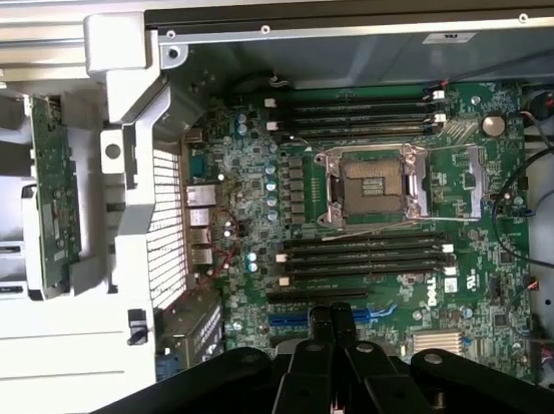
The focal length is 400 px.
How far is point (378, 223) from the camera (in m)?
0.358
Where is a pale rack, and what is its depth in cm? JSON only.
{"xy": [70, 318], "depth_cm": 37.9}
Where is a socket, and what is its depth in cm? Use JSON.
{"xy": [375, 185], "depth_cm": 35.7}
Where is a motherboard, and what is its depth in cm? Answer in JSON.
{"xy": [461, 292], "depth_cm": 36.1}
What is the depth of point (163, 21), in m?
0.208
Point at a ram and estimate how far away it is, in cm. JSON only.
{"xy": [55, 194], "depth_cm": 31.6}
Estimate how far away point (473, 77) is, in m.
0.340
